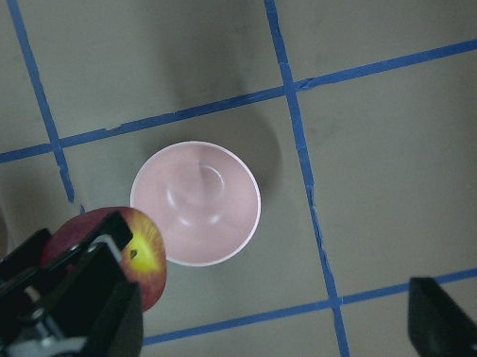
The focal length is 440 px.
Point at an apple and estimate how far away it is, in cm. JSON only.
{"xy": [144, 258], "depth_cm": 28.8}
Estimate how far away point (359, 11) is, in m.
0.422
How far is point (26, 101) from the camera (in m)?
0.442
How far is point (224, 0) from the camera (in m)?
0.422
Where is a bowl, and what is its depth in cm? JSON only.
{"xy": [196, 191], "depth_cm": 45.8}
